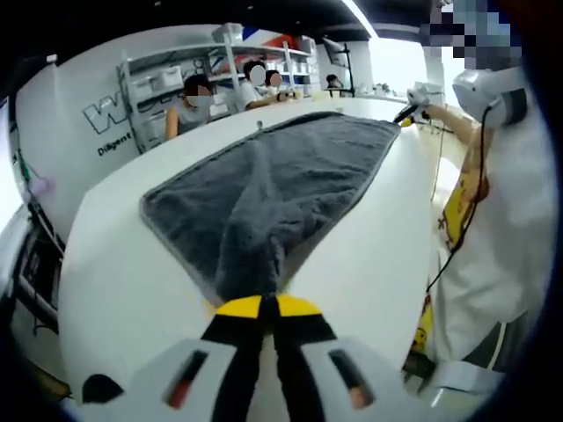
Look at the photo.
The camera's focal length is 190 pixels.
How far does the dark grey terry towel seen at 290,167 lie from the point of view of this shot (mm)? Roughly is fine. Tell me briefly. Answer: The depth is 279 mm.
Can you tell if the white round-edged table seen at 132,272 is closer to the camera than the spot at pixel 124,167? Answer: yes
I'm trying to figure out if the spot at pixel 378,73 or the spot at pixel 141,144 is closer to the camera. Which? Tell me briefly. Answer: The spot at pixel 141,144 sits closer.
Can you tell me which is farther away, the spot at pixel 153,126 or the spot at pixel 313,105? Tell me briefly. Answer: The spot at pixel 153,126, I'd say.
